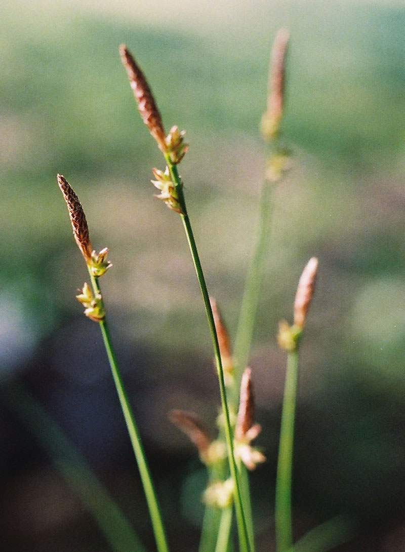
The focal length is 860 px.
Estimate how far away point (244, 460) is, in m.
0.108
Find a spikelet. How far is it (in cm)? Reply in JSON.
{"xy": [276, 87], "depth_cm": 12.6}
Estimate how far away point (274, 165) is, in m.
0.133
